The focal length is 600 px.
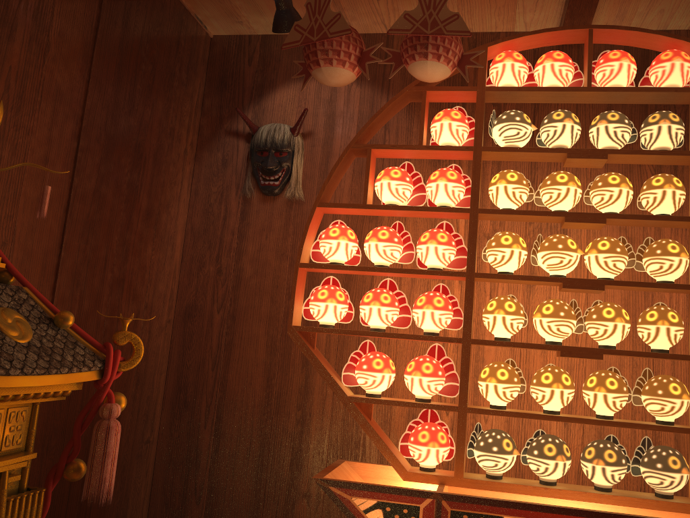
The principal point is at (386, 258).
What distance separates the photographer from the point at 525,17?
2.65m

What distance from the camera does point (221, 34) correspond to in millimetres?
3013

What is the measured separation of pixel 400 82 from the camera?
2819 millimetres

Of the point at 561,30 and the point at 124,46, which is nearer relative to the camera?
the point at 561,30

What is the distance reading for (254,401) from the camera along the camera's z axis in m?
2.68

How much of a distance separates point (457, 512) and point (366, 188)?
1093 mm

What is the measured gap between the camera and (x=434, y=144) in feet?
7.34

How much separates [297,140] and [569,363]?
1585 millimetres

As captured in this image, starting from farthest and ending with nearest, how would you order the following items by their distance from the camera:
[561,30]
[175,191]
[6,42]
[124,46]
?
[175,191], [124,46], [561,30], [6,42]

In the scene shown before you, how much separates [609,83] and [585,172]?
2.01ft

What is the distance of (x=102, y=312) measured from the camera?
7.48ft

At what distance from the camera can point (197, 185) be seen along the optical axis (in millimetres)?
2901

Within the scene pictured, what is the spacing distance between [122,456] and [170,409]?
32 cm

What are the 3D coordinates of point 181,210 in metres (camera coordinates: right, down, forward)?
(-0.97, -0.23, 2.82)

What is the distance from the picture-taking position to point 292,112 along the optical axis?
2883 millimetres

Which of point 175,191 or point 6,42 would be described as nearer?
point 6,42

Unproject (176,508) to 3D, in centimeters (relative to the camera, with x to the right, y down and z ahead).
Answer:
(-94, 111, 266)

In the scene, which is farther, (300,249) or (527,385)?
(527,385)

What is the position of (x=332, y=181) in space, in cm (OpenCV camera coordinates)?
(-20, -28, 215)

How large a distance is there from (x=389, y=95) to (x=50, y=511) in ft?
7.08

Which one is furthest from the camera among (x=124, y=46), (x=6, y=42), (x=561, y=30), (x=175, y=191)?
(x=175, y=191)

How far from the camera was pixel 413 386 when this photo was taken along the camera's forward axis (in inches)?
77.3

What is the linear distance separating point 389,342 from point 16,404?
1588mm
